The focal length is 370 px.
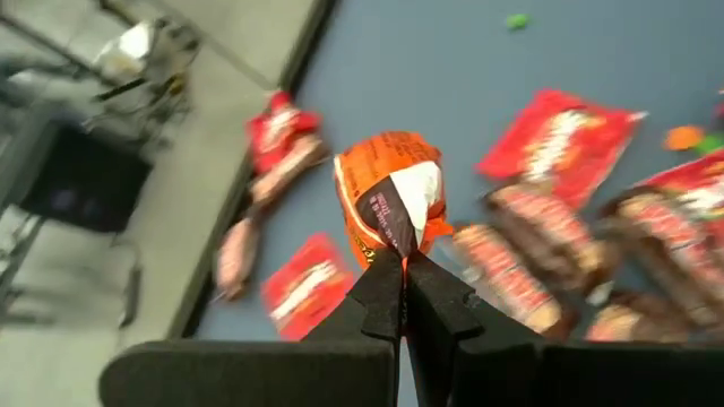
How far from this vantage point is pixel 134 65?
2.29 m

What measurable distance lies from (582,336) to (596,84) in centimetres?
17.4

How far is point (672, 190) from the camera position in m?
0.21

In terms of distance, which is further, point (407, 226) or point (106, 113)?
point (106, 113)

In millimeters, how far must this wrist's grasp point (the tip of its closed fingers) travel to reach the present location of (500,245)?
143

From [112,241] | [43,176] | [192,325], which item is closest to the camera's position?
[192,325]

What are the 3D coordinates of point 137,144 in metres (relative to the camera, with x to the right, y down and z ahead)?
(-1.383, -0.384, 2.211)

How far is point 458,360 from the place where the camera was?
57 mm

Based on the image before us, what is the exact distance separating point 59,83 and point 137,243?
1.10 meters

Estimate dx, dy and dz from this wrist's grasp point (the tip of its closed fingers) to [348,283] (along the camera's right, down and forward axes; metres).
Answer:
(-0.023, 0.042, 0.184)

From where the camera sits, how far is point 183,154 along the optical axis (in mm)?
2044

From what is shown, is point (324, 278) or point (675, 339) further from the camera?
point (324, 278)

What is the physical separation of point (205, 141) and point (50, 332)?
139.6cm

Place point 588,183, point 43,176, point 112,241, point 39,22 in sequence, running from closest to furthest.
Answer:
point 588,183
point 43,176
point 112,241
point 39,22

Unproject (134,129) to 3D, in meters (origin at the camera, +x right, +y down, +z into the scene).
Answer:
(-1.451, -0.489, 2.284)

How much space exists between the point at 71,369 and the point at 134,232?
0.73 metres

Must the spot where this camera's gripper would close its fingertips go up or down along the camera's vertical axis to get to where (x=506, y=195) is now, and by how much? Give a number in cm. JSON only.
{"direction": "up", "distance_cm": 2.7}

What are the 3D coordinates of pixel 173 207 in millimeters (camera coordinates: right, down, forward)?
(-1001, 1, 1909)

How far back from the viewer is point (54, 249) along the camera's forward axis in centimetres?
236.8

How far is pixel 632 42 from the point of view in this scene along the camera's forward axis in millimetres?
256

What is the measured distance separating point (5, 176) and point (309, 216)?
2.21 meters

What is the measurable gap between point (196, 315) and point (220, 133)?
176.5 cm

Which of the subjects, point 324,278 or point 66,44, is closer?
point 324,278

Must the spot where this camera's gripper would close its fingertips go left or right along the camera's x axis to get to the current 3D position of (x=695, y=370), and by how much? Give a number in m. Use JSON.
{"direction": "right", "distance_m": 0.021}

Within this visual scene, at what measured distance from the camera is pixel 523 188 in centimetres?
23.0

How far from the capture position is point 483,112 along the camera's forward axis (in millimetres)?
293

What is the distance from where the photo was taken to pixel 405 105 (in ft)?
1.10
